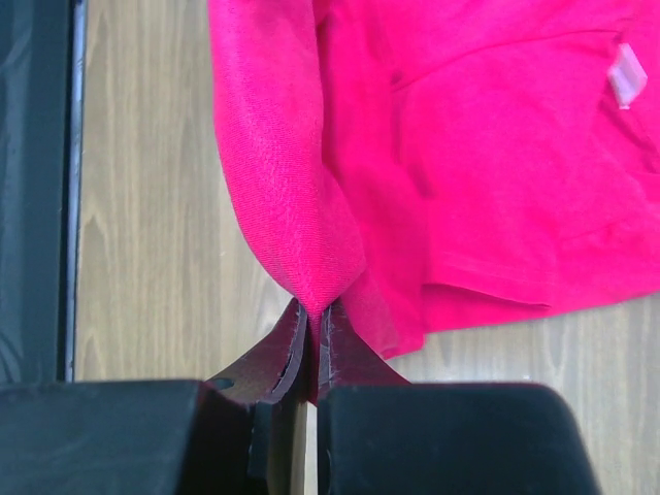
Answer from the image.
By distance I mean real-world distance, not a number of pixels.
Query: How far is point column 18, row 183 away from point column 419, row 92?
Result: From point column 18, row 183 to point column 419, row 92 it is 37.5cm.
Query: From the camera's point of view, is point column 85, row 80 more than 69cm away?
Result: No.
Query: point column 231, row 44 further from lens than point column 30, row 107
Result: No.
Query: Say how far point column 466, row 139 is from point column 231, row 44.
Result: The estimated distance from point column 231, row 44 to point column 466, row 139 is 18.2cm.
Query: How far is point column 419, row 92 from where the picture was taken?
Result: Relative to the camera, point column 419, row 92 sits at a depth of 28.2cm.
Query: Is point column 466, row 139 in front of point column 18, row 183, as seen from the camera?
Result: Yes.
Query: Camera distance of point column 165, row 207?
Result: From where the picture was taken, point column 165, row 207 is about 34.7cm away.
